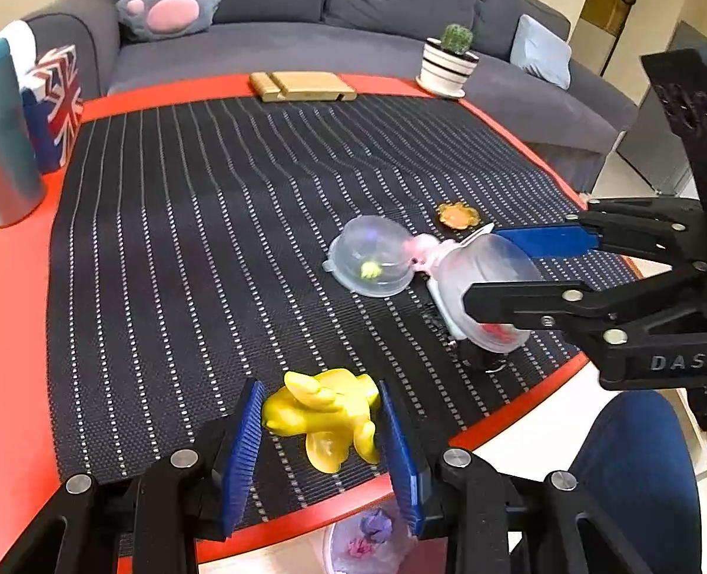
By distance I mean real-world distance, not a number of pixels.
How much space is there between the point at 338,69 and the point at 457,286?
647 mm

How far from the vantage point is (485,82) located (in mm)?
862

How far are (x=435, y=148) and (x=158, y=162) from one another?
0.30 meters

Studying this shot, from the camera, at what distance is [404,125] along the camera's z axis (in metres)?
0.43

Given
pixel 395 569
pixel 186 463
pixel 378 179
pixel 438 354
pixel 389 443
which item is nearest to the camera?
pixel 186 463

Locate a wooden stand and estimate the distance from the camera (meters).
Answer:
[302, 86], 0.411 meters

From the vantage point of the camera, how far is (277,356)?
195 mm

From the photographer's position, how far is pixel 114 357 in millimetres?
168

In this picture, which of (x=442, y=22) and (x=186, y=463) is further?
(x=442, y=22)

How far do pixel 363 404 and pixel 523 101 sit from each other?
46.34 inches

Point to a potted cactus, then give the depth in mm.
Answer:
[449, 59], 485 mm

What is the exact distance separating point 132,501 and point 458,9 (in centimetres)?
159.0

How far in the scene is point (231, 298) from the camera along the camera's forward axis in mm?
211

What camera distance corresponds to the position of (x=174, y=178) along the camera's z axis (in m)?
0.27

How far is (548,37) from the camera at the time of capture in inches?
46.41

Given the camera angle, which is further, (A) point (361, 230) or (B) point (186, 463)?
(A) point (361, 230)

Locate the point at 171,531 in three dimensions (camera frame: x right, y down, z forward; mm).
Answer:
(-32, 45, 49)

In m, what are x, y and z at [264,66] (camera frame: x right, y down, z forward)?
(-0.157, -0.419, 0.578)

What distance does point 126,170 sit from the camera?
0.27 m

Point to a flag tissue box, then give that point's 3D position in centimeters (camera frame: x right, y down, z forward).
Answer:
(55,112), at (-27.2, -17.0, 22.2)
